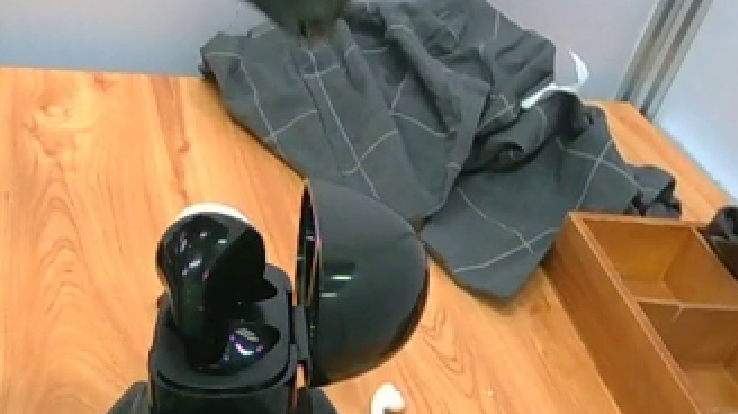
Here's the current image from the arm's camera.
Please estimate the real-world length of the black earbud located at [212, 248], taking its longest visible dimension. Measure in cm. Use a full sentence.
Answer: The physical length of the black earbud located at [212, 248] comes to roughly 2.4 cm.
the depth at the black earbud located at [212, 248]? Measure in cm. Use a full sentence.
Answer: From the viewpoint of this photo, the black earbud located at [212, 248] is 12.0 cm away.
